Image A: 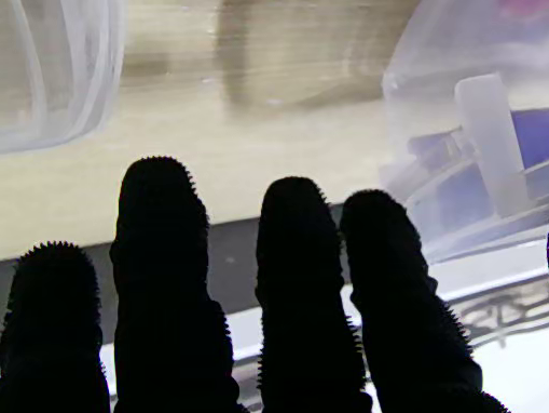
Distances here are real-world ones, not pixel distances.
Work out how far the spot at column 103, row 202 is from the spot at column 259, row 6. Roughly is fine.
Approximately 199 millimetres.

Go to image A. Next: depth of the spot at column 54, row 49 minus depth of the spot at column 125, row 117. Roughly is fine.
Approximately -57 millimetres.

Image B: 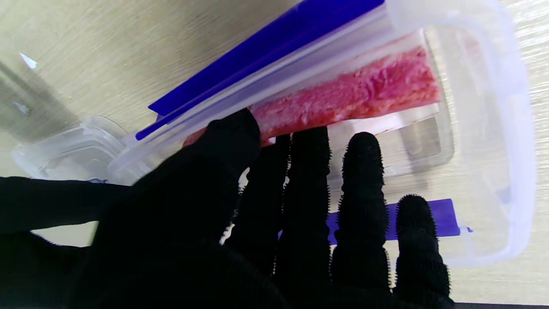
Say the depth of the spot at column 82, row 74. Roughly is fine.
Approximately 177 millimetres.

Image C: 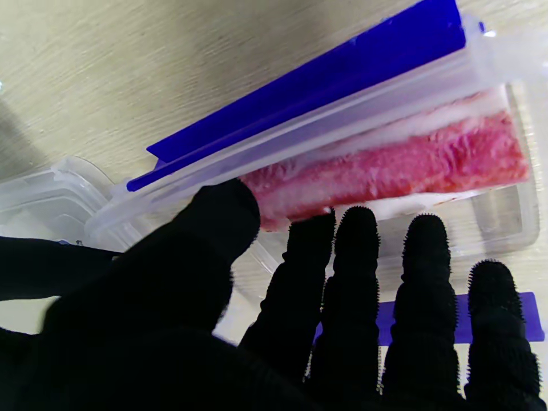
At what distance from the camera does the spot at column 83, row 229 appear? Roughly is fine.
Approximately 277 millimetres.

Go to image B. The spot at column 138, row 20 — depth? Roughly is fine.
Approximately 140 millimetres.

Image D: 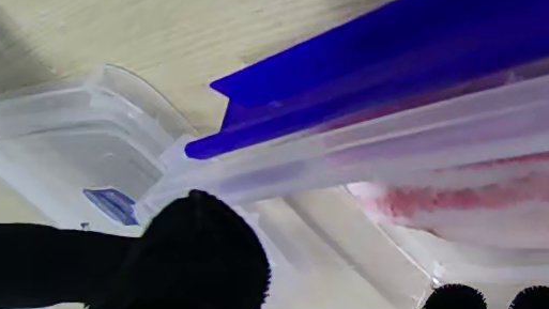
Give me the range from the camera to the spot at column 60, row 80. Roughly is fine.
Approximately 300 millimetres.

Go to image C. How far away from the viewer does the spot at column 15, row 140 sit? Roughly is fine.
Approximately 235 millimetres.

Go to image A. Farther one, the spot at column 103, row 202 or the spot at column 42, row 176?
The spot at column 103, row 202.

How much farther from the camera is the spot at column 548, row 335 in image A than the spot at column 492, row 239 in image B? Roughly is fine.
257 millimetres.

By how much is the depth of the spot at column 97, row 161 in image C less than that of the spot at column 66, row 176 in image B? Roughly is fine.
71 millimetres.

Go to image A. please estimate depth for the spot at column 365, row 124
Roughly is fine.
Approximately 268 millimetres.

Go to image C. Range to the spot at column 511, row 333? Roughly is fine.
Approximately 99 millimetres.

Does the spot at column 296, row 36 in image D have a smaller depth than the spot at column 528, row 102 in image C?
No.

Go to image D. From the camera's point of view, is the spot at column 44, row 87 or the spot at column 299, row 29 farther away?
The spot at column 44, row 87.

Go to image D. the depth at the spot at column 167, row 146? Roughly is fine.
Approximately 289 millimetres.

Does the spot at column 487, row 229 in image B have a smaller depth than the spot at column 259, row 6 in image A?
No.

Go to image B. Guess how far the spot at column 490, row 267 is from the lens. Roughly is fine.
Approximately 250 millimetres.

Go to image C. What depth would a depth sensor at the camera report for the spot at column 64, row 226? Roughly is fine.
Approximately 283 millimetres.

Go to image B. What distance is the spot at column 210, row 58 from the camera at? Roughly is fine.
Approximately 146 millimetres.

